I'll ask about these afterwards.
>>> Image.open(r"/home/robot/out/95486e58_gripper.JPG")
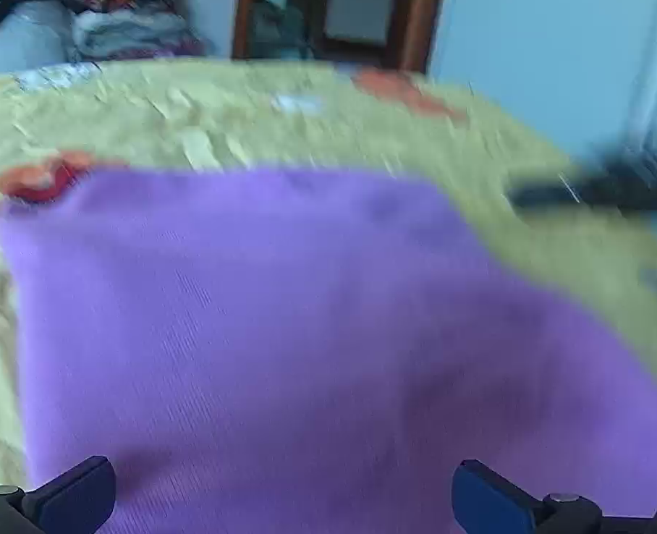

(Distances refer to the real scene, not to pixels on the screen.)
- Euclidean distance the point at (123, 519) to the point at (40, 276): 4.6 in
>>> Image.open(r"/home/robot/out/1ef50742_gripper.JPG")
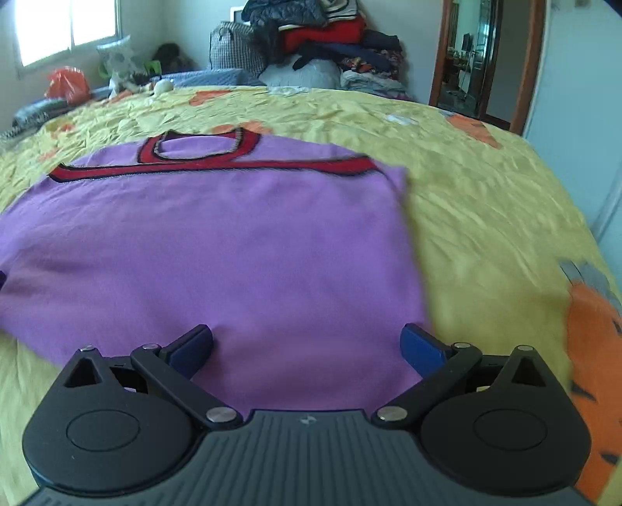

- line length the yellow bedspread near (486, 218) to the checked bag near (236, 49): 75.4 in
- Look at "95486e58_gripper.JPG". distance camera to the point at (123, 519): 5.3 in
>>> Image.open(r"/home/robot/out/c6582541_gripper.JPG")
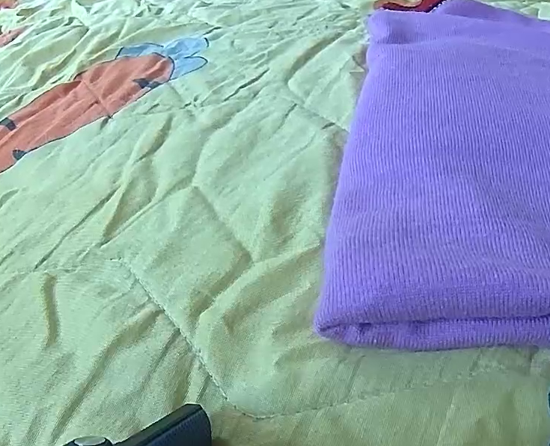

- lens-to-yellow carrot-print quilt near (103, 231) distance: 8.9 in
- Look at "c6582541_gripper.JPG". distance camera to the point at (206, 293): 7.4 in
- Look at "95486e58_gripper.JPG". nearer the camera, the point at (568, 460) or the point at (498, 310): the point at (568, 460)
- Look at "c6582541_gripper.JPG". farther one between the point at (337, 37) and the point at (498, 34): the point at (337, 37)
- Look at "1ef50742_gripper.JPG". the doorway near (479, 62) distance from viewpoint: 103.1 in
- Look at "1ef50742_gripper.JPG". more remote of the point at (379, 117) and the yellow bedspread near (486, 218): the point at (379, 117)
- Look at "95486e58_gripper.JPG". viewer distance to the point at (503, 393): 7.7 in
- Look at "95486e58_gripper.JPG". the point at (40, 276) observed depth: 8.1 in
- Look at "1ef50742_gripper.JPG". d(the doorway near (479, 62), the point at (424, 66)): 76.8 in
